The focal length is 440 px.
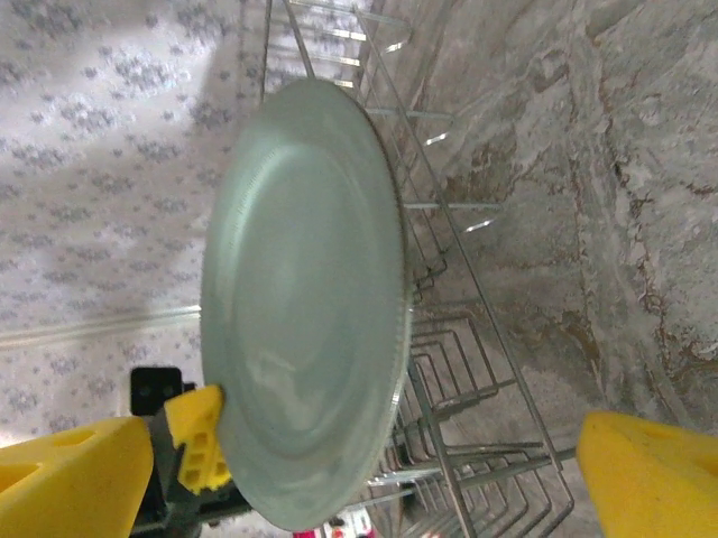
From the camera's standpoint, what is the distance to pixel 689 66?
173 mm

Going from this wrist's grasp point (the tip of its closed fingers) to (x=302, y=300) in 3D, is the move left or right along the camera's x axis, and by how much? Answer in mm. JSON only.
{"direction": "left", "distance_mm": 31}

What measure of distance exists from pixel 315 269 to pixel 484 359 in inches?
7.06

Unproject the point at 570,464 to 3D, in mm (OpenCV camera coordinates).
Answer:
(127, 118, 263)

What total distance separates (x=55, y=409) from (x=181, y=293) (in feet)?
1.024

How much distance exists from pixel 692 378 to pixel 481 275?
0.153 meters

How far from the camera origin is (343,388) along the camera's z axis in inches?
7.29

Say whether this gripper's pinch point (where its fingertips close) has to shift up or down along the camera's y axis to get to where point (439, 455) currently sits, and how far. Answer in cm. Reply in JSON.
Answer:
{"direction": "down", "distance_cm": 4.0}

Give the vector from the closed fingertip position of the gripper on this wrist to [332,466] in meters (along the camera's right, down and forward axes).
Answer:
(-0.012, 0.044, 0.083)

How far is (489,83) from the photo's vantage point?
0.287m

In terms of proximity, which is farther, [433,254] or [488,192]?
[433,254]

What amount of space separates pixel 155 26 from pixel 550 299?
425 mm

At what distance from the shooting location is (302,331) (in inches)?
8.82

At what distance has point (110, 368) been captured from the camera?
34.68 inches

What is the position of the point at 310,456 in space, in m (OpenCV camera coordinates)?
(-0.023, 0.084, 0.197)

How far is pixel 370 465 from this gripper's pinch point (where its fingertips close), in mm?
64

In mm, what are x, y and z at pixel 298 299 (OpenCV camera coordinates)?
(-32, 16, 230)

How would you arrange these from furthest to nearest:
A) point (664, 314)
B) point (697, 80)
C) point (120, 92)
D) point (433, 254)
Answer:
point (120, 92)
point (433, 254)
point (664, 314)
point (697, 80)

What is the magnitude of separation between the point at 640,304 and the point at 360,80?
0.390m

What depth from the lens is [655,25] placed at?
0.183 meters

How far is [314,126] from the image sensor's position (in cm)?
20.6

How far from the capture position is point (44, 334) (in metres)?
0.867

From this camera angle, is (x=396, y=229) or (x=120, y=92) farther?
(x=120, y=92)

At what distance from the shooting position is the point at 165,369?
359mm

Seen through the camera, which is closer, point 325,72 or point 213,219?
point 213,219

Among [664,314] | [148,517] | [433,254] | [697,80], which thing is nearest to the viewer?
[697,80]

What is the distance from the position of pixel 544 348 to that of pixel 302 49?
251mm
